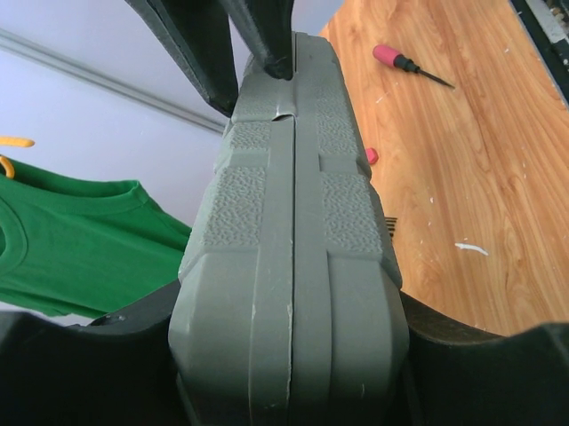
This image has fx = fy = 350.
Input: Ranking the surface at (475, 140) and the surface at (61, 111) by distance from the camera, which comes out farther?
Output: The surface at (61, 111) sits farther back.
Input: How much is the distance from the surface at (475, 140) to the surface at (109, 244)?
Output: Estimated: 464 mm.
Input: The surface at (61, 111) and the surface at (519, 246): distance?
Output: Somewhere around 917 mm.
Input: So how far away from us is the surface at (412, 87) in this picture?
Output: Depth: 441 mm.
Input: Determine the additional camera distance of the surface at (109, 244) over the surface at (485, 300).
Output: 172 mm, approximately.
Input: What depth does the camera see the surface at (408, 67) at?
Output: The depth is 444 mm.
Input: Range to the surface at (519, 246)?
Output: That's 287 mm.
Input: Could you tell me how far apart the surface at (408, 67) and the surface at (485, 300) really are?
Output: roughly 303 mm
